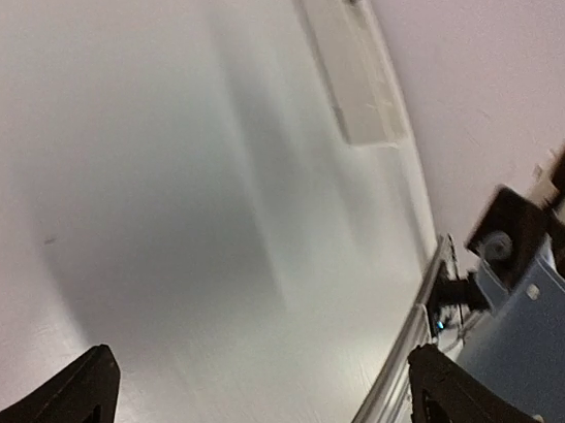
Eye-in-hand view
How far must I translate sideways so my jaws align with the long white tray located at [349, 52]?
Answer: Right by 4.4 inches
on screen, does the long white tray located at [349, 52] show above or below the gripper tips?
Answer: Above
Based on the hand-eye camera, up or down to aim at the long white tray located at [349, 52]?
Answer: Up
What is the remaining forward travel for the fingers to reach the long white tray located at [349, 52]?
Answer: 15.4 inches
